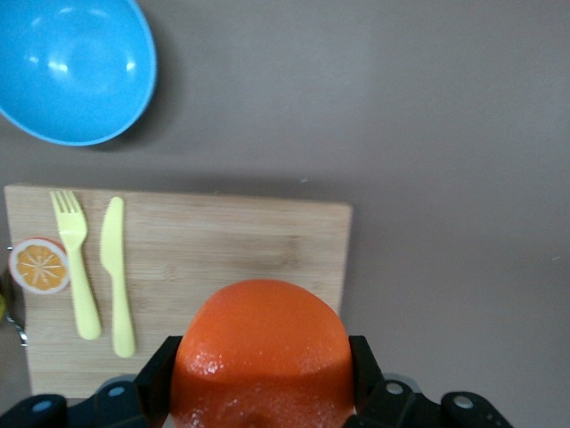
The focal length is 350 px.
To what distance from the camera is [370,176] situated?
1.167 feet

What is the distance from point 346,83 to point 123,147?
223 millimetres

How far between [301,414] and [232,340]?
0.034m

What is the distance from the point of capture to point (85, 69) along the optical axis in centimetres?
29.8

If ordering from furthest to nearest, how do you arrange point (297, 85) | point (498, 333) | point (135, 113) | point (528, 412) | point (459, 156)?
point (528, 412)
point (498, 333)
point (459, 156)
point (297, 85)
point (135, 113)

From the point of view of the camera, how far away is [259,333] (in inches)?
5.06

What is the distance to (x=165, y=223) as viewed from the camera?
1.109 feet

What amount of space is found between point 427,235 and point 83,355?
39.4cm

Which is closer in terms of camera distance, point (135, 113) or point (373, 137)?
point (135, 113)

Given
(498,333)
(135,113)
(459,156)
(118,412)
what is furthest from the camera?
(498,333)

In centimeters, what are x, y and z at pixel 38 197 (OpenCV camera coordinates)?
(-23.4, -1.9, 32.1)

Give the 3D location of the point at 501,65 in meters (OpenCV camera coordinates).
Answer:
(0.211, -0.150, 0.337)

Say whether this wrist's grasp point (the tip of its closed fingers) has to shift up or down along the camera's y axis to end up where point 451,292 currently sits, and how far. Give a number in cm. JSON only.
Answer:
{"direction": "down", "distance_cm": 2.5}

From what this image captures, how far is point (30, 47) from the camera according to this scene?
0.279 meters

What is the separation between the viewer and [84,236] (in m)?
0.329

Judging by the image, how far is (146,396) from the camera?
0.386 ft

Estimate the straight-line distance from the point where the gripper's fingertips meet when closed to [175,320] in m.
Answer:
0.233

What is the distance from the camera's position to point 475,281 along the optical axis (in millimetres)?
398

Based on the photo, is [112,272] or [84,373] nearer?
[112,272]

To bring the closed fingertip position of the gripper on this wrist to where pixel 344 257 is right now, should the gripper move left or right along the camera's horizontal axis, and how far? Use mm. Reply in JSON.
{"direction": "right", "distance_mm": 69}

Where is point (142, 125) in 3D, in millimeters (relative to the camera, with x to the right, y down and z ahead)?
(-138, -88, 326)

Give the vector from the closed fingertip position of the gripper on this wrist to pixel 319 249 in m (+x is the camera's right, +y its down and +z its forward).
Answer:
(0.043, -0.030, 0.193)

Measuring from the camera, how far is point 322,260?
1.184ft

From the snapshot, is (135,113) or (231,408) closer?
(231,408)

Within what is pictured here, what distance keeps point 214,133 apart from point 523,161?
32.5 centimetres

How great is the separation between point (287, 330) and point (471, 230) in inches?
12.77

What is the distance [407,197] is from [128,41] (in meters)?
0.299
